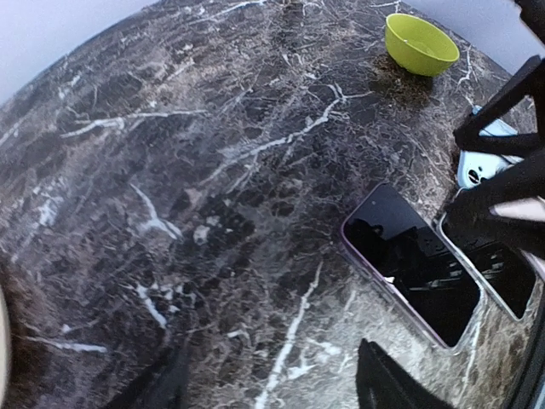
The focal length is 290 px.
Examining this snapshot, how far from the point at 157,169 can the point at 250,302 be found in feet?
0.471

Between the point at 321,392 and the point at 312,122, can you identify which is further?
the point at 312,122

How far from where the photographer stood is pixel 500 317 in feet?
0.683

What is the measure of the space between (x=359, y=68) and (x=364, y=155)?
14.3 cm

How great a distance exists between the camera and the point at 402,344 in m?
0.199

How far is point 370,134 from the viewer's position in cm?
28.7

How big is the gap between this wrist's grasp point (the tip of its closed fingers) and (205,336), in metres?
0.121

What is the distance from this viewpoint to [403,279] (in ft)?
0.683

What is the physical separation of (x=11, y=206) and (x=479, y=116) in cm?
40.8

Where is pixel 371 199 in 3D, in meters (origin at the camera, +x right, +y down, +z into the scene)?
(0.091, -0.005, 0.240)

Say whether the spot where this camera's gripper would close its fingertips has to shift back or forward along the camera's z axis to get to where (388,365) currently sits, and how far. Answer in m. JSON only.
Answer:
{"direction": "back", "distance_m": 0.022}

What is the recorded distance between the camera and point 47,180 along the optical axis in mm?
242

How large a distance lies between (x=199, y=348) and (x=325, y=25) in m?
0.440

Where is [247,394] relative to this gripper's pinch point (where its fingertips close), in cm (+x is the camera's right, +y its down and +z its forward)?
(-1.6, 8.1, 8.8)

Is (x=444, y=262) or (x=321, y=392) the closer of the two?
(x=321, y=392)

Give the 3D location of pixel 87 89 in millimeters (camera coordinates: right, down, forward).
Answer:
(-221, -143, 297)

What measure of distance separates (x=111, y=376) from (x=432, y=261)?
0.273m

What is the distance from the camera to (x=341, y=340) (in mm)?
200

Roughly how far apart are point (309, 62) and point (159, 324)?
0.326 metres

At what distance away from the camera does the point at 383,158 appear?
275 mm

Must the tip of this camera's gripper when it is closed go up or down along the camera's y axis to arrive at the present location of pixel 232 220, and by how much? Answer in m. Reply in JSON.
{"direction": "up", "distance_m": 0.042}

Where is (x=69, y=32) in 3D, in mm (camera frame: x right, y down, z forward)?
(-310, -273, 333)

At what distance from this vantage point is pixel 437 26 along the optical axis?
433 millimetres

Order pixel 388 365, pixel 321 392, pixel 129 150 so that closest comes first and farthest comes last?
pixel 388 365
pixel 321 392
pixel 129 150

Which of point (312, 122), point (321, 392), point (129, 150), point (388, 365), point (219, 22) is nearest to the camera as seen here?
point (388, 365)

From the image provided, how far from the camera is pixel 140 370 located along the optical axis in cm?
18.1

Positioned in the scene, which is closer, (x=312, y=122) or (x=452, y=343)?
(x=452, y=343)
